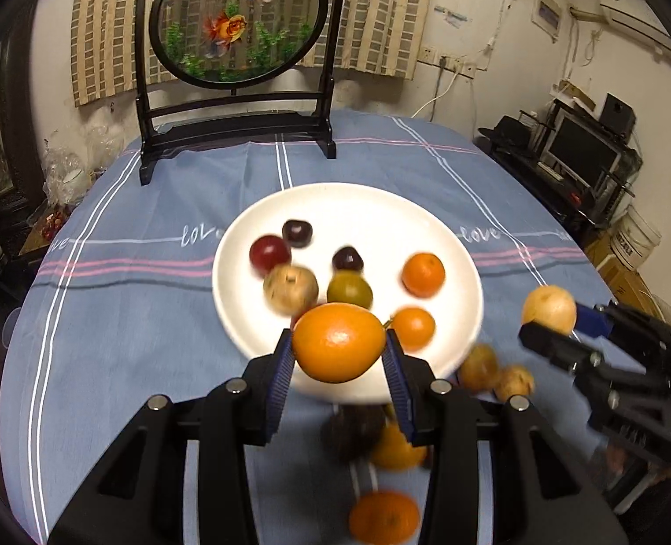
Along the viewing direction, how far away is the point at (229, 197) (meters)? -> I'd estimate 0.328 m.
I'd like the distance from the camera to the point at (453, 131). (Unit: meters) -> The depth is 0.640 m.
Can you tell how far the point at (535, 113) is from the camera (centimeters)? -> Estimated at 100.3 cm.
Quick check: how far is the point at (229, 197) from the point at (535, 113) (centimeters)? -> Roughly 163.4 cm in a straight line.
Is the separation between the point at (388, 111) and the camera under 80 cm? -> nope
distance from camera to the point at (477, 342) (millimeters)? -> It's 235 mm away.
